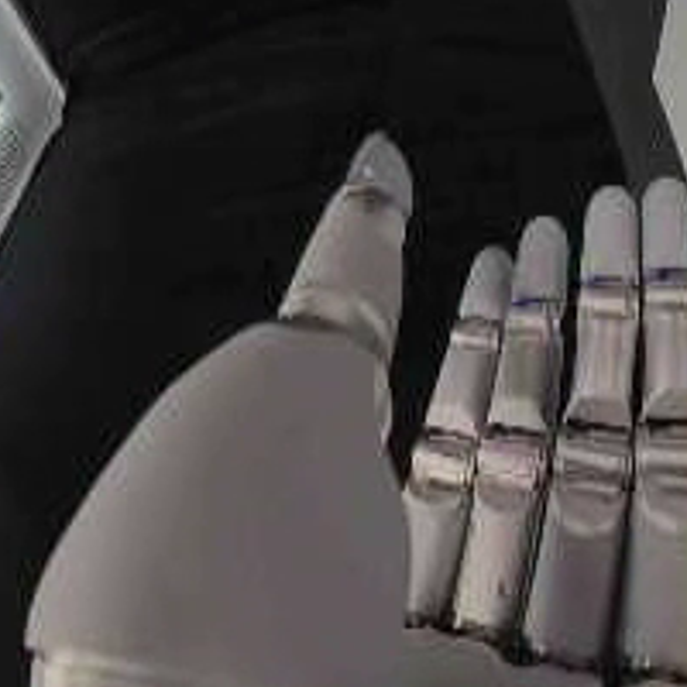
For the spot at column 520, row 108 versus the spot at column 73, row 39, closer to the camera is the spot at column 520, row 108.
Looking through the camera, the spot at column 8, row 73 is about 4 ft away.
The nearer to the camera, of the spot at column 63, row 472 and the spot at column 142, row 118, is the spot at column 63, row 472.
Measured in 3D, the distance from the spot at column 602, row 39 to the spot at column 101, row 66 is 5 ft.
